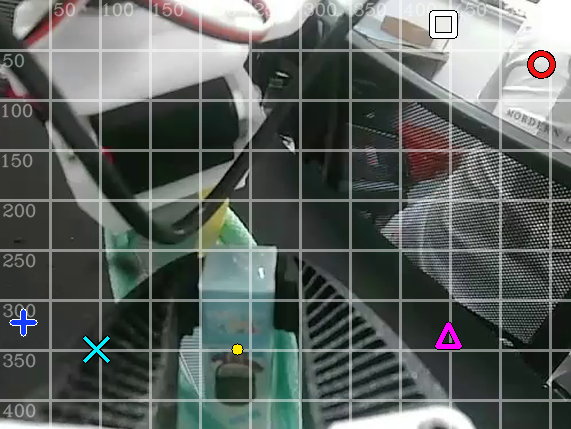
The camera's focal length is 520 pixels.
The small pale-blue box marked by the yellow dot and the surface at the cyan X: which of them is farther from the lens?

The small pale-blue box marked by the yellow dot

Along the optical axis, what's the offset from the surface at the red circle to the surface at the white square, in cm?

123.7 cm

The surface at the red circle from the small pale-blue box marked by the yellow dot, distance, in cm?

65.9 cm

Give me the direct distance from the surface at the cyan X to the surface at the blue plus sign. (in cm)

27.3 cm

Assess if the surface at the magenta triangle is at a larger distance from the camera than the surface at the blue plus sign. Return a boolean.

True

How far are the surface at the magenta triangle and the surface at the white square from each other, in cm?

169.9 cm

